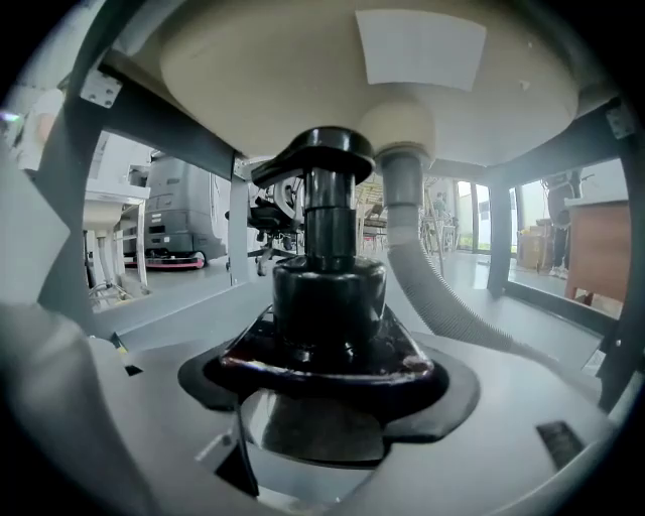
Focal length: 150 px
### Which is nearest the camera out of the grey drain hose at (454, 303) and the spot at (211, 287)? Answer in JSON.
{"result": "grey drain hose at (454, 303)"}

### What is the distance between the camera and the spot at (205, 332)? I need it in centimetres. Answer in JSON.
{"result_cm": 13.8}

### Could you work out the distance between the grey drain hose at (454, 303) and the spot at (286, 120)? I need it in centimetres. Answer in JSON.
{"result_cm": 22.6}

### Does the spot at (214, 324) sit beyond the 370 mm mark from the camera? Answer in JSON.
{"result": false}

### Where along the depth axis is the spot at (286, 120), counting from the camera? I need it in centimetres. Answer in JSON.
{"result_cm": 12.5}

